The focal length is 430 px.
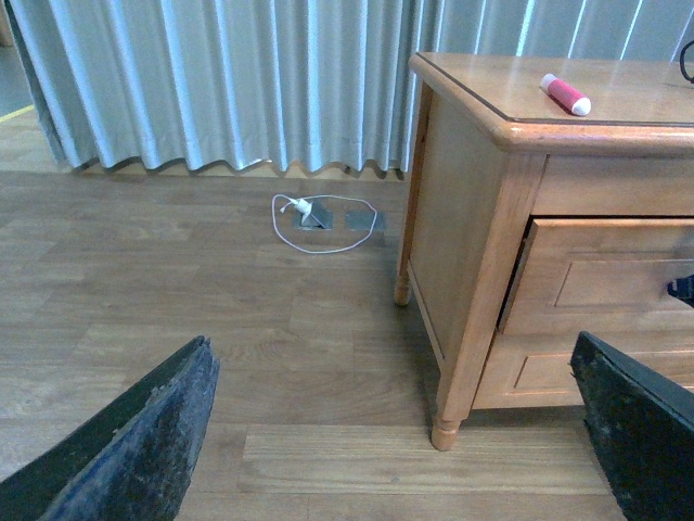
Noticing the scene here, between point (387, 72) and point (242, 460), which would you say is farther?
point (387, 72)

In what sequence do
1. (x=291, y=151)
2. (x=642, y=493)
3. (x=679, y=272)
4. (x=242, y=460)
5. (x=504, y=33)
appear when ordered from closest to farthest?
(x=642, y=493) → (x=679, y=272) → (x=242, y=460) → (x=504, y=33) → (x=291, y=151)

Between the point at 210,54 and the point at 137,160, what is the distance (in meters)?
0.547

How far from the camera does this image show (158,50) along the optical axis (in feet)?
4.485

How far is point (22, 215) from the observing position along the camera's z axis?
1.320 m

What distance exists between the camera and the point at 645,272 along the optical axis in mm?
483

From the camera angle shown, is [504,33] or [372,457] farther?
[504,33]

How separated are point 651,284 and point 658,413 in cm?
51.2

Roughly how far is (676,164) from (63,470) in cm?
51.1

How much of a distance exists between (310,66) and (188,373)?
4.897 feet

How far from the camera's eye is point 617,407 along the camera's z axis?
3.31 inches

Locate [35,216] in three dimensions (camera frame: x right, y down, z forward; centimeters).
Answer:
(-95.7, -15.4, 131.6)

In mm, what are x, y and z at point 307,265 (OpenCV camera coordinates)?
(-103, -3, 1143)

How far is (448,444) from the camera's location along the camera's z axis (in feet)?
2.218

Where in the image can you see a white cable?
(315, 212)

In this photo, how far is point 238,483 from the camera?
0.636 m

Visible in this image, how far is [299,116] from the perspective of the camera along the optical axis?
1.542 metres

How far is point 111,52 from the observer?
1372 millimetres
